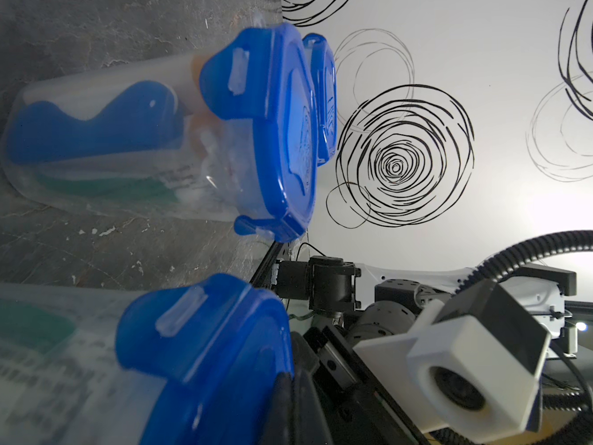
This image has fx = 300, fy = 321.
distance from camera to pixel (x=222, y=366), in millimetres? approximately 72 millimetres
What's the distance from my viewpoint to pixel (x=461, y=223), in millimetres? approximately 738 millimetres
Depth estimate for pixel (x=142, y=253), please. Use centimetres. approximately 24 centimetres
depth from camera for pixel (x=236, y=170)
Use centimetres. approximately 11 centimetres
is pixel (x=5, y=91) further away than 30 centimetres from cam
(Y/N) N
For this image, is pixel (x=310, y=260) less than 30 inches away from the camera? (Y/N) Y
